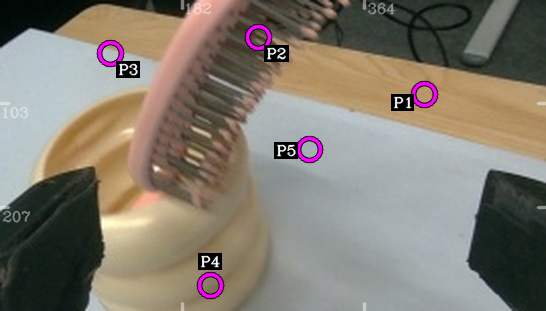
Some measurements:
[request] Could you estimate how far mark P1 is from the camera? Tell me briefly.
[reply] 36.3 cm from the camera.
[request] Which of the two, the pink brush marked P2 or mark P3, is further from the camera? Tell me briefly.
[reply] Mark P3, by depth.
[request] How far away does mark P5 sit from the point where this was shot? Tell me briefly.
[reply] Close to 31.0 cm.
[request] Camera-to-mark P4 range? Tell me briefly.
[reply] Looks like 20.3 cm.
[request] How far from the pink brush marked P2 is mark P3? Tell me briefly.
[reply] Looks like 35.6 cm.
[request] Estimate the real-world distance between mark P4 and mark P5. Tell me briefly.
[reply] approx 13.6 cm
